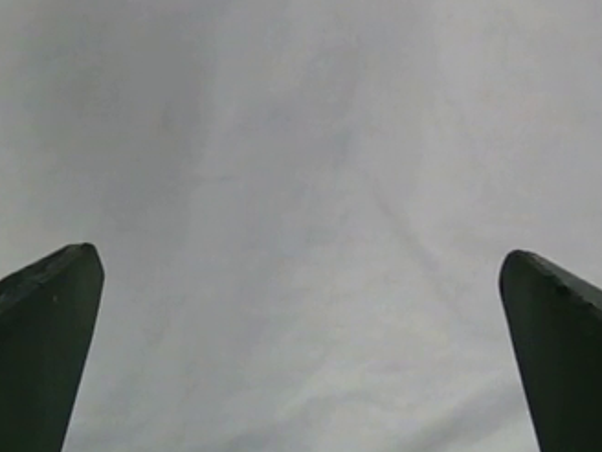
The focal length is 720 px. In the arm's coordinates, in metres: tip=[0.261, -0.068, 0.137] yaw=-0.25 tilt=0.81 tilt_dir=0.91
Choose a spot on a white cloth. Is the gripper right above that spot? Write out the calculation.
White cloth: at (312, 21)
Going straight down, the gripper lands at: (170, 182)
Error right in the image ≈ 0.056 m
Error up in the image ≈ 0.061 m
Image right, in the arm's axes = (cos(yaw), sin(yaw)) = (cos(-0.25), sin(-0.25)) = (0.969, -0.247)
Image up, in the arm's axes = (-sin(yaw), cos(yaw)) = (0.247, 0.969)
Move = error right · image right + error up · image up = 0.056 · (0.969, -0.247) + 0.061 · (0.247, 0.969) = (0.069, 0.045) m
Target = tip + move = (0.261, -0.068) + (0.069, 0.045) = (0.330, -0.023) m
Length of the move = √(0.069² + 0.045²) = 0.082 m
Lined up (within 0.02 m)? 0.082 ≥ 0.02, so no
